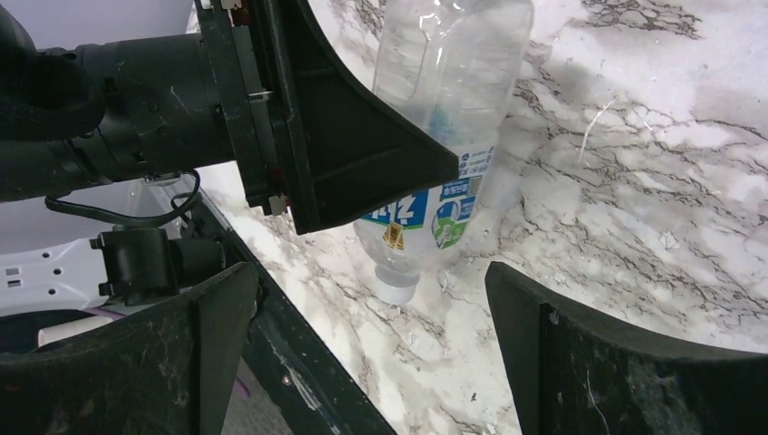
Could you estimate how far the blue label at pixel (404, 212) is from the gripper's fingertips in each direction? Please give signed x, y, z in centimeters, where the axes are x right, y up, z forward.
(1.6, 2.2, 6.5)
